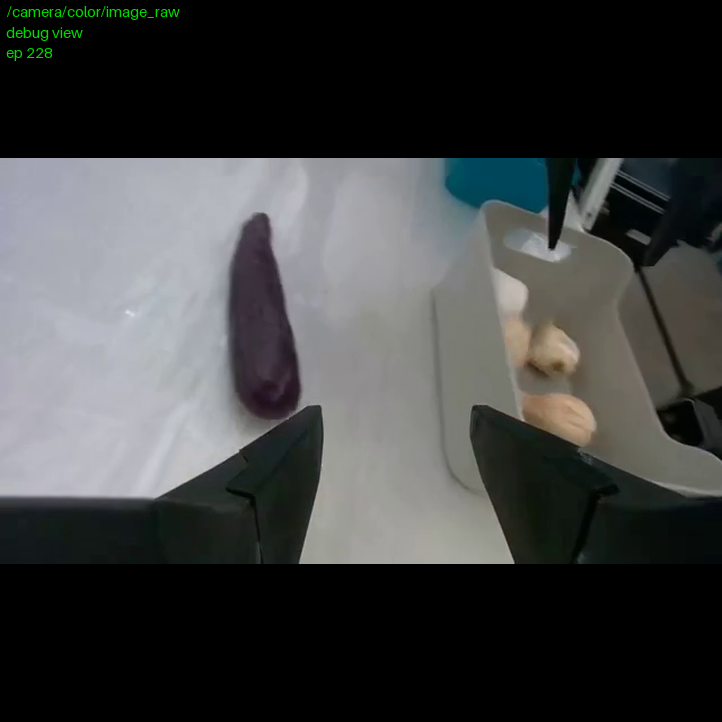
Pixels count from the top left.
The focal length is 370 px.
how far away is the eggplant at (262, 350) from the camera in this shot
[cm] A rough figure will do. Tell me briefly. It's 19 cm away.
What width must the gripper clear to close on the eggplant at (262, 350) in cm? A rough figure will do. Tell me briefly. 3 cm or so.
